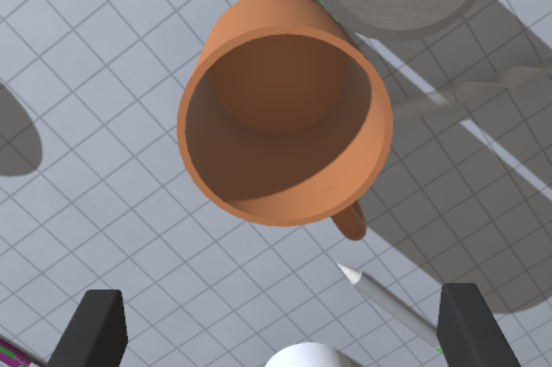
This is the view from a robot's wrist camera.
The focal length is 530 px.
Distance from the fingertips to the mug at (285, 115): 16.3 centimeters.
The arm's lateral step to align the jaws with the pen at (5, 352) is 17.1 centimeters left.
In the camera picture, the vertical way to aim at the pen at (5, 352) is down.
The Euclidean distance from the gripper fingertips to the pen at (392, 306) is 21.8 centimeters.
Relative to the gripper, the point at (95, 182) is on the left.
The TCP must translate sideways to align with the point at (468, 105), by 10.4 centimeters right.
